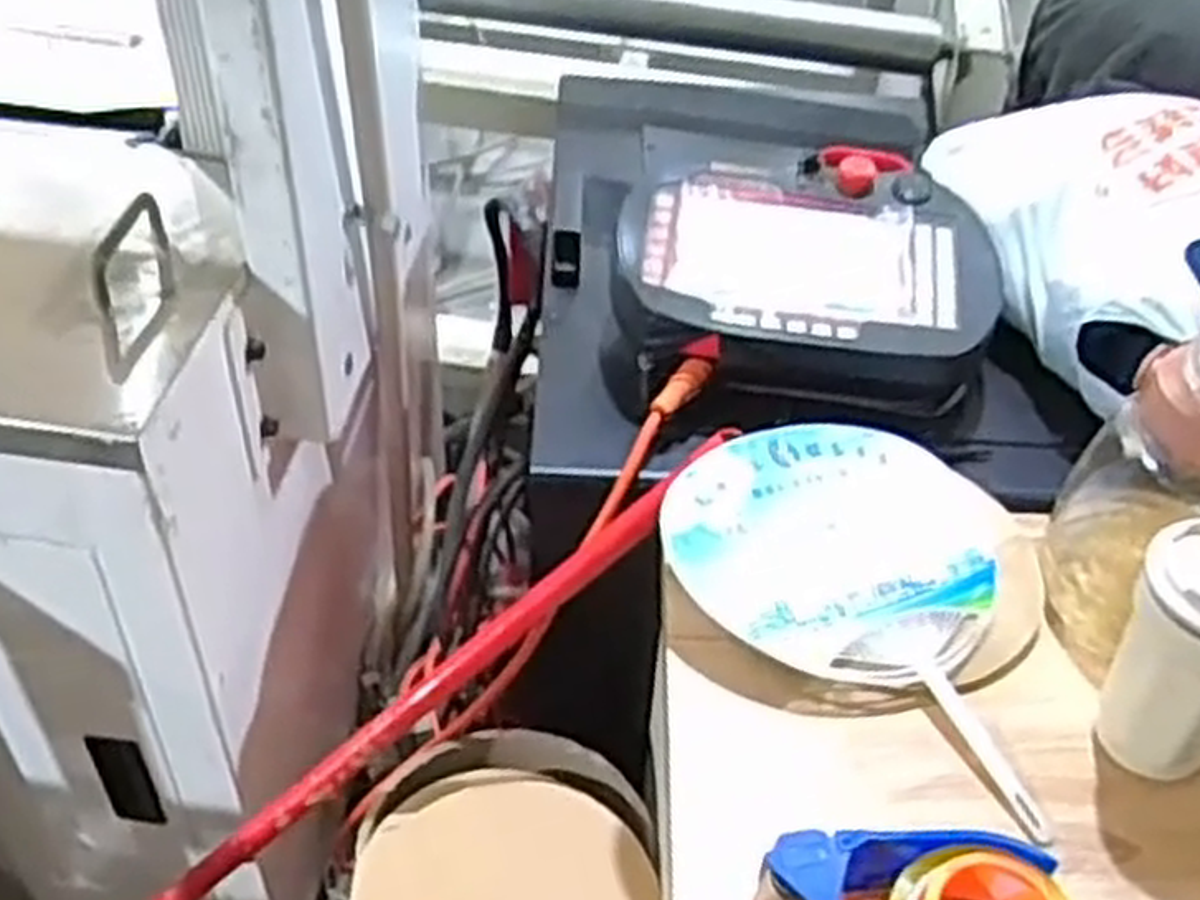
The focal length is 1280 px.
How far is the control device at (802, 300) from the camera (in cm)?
94.0
